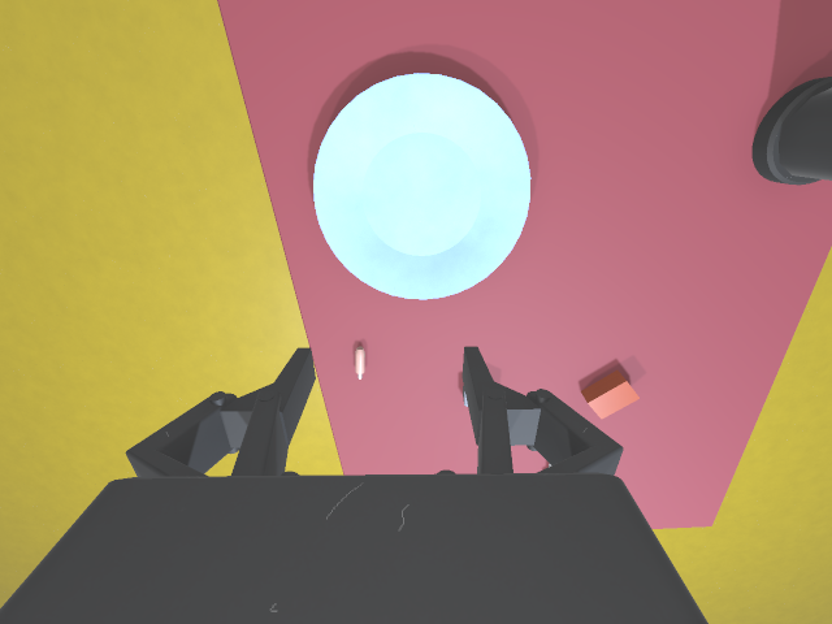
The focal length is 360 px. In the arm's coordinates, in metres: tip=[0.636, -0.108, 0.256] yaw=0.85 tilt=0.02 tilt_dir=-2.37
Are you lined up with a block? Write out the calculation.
Block: pixel (610, 394)
Spot straight below the gripper: (408, 218)
Gap right in the image ≈ 0.254 m
Gap up in the image ≈ -0.216 m
Image right, in the arm's axes = (cos(yaw), sin(yaw)) = (cos(0.85), sin(0.85)) = (0.660, 0.751)
Image up, in the arm's axes = (-sin(yaw), cos(yaw)) = (-0.751, 0.660)
Move = gap right × image right + gap up × image up = 0.254 × (0.660, 0.751) + (-0.216) × (-0.751, 0.660) = (0.330, 0.048) m
New position = tip + move = (0.636, -0.108) + (0.330, 0.048) = (0.966, -0.060) m
Distance to move = √(0.330² + 0.048²) = 0.333 m
Lined up (within 0.02 m)? 0.333 ≥ 0.02, so no
